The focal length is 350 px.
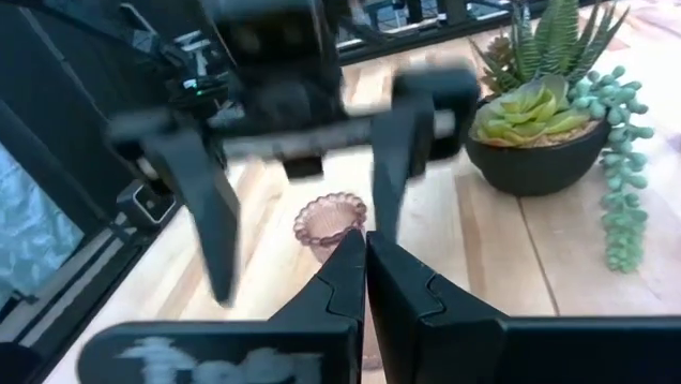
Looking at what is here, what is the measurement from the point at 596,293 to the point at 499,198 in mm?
99

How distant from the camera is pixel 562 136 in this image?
224 mm

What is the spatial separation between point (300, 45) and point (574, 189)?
23.1 centimetres

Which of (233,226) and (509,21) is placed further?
(509,21)

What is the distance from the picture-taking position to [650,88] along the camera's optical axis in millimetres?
338

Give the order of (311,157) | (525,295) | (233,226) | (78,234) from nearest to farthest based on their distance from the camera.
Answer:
(233,226), (311,157), (525,295), (78,234)

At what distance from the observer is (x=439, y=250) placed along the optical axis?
0.847ft

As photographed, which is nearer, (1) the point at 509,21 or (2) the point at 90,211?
(1) the point at 509,21

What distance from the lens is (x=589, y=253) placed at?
0.721 feet

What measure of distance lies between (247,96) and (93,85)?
8.667 feet

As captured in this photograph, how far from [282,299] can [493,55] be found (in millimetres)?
248

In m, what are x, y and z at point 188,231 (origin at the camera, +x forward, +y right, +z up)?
(0.374, -0.163, -0.042)

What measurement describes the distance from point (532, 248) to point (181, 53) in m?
0.79

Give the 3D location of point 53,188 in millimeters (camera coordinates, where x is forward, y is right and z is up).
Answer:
(1895, -1587, 21)

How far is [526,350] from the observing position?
0.04 meters

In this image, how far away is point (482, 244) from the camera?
9.88 inches

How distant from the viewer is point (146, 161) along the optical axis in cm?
18.3

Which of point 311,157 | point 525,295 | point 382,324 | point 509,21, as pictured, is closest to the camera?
point 382,324

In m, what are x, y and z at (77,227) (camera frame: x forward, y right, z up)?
(1.944, -1.486, -0.203)

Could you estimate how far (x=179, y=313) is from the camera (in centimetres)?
28.1

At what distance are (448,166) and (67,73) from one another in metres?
2.56

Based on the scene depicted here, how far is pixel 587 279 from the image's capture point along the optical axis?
8.15 inches

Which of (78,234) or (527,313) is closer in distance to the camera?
(527,313)
